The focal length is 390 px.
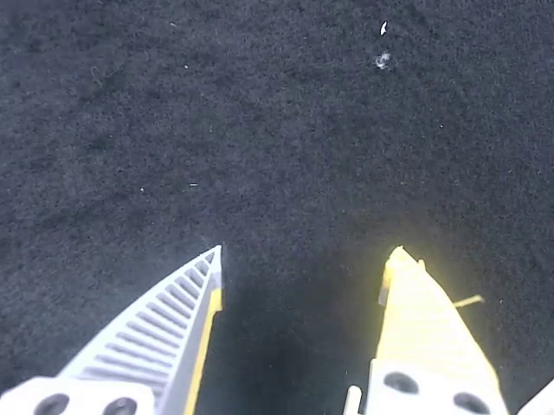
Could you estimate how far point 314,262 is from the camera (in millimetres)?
170

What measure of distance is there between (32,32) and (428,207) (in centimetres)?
18.4

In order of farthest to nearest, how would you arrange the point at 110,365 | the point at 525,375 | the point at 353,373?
the point at 525,375
the point at 353,373
the point at 110,365

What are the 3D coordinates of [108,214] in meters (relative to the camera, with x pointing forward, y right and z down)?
(0.150, -0.060, 0.005)

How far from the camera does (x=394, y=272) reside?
11.9 cm

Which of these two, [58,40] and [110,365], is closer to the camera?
[110,365]

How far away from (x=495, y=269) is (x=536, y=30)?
0.469 ft

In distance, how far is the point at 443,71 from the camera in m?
0.203

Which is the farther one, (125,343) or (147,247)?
(147,247)

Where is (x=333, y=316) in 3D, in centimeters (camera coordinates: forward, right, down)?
(16.9, 2.8, 4.9)

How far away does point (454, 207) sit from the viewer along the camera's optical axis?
0.192 m

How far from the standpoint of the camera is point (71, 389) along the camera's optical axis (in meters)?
0.070

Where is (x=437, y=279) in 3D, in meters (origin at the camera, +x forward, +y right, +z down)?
(0.184, 0.079, 0.036)

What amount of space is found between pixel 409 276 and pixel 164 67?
125mm

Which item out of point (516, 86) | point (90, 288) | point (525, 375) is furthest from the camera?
point (516, 86)

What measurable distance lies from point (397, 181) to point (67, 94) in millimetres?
146

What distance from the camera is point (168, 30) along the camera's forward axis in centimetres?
16.7

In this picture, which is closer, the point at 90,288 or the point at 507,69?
the point at 90,288

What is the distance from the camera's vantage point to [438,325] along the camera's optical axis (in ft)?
0.314

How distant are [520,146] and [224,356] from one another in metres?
0.183

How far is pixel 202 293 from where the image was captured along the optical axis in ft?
0.354

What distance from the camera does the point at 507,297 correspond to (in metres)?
0.193

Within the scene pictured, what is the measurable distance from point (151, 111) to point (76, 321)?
8.4 centimetres
